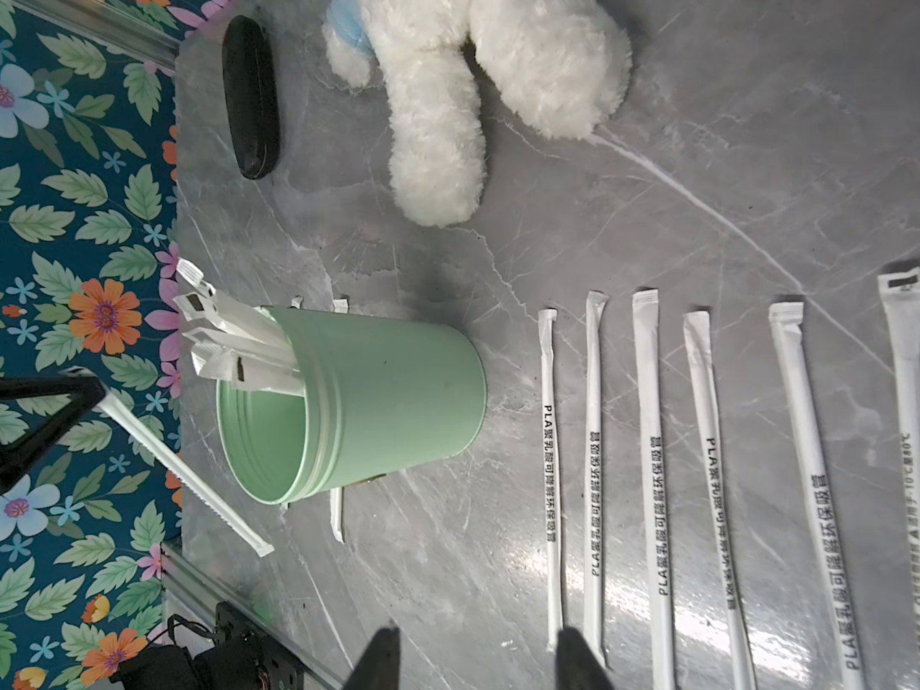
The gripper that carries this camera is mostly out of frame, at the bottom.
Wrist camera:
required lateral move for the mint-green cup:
Left
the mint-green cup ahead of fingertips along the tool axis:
0.183 metres
